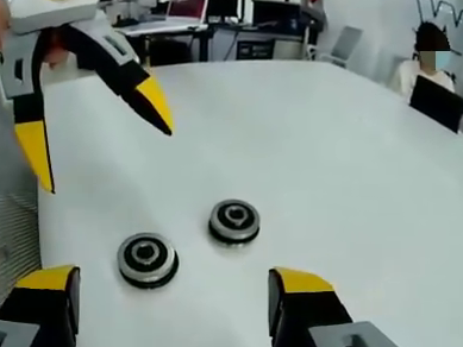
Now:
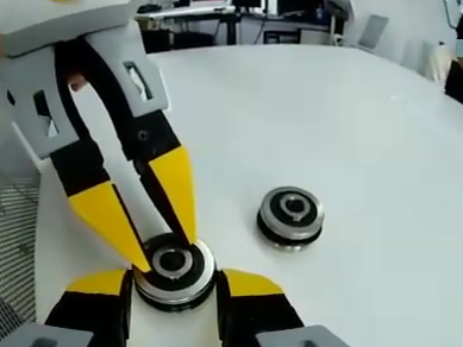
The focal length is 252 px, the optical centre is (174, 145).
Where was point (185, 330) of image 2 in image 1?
[155, 304]
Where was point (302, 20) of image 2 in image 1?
[277, 31]
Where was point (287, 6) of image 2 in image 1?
[262, 16]
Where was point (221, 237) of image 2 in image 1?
[181, 236]
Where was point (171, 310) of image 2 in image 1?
[145, 287]
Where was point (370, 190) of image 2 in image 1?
[309, 202]
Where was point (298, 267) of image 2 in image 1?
[238, 260]
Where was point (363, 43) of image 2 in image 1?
[336, 54]
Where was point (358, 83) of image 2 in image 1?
[319, 101]
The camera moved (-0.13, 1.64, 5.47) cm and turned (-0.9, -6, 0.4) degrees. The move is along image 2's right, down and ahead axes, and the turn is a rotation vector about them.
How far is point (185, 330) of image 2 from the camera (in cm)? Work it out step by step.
Same point in image 1: (155, 304)
Lens distortion: too large to triangulate
Estimated depth ≈ 9.9 cm
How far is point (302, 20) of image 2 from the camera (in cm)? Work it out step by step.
Same point in image 1: (277, 31)
Lens distortion: too large to triangulate
Estimated depth ≈ 188.8 cm
